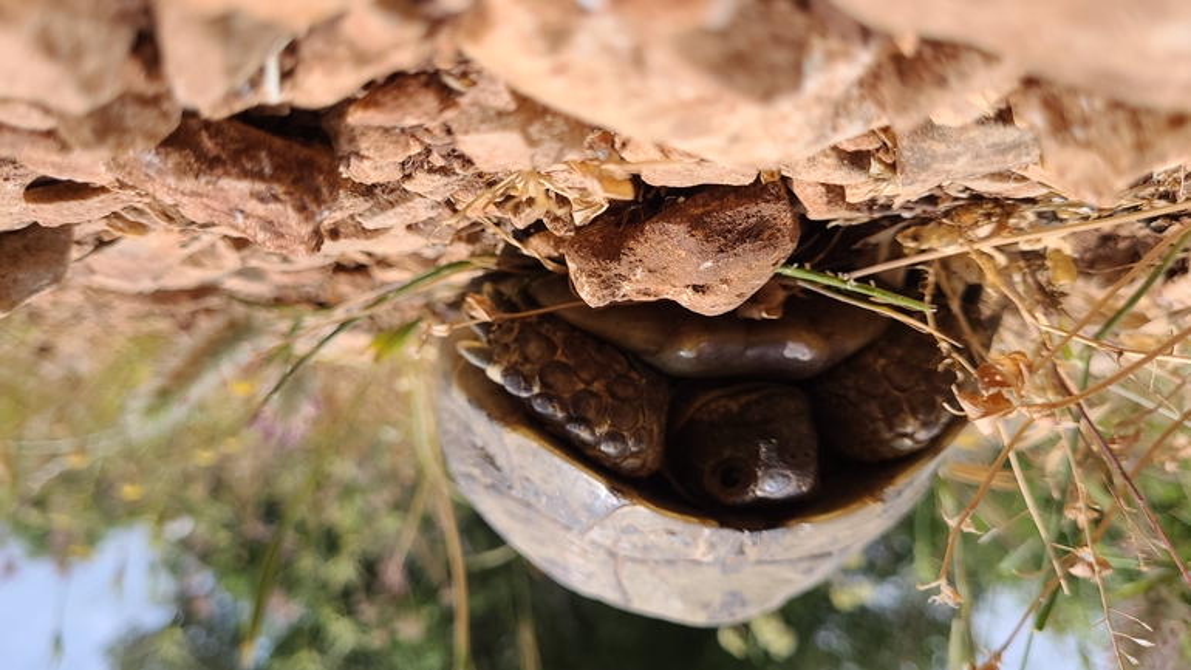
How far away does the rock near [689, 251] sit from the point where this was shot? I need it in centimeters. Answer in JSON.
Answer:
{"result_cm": 17.8}
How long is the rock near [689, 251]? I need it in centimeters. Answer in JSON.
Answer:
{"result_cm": 4.9}
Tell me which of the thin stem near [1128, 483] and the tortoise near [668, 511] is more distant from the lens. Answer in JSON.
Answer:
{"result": "tortoise"}
